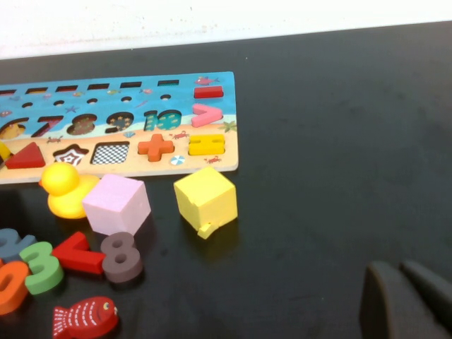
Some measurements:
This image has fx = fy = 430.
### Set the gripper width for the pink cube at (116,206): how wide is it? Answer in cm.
roughly 5 cm

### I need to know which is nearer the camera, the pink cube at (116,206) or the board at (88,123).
The pink cube is closer to the camera.

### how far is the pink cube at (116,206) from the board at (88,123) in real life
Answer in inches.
approx 6 in

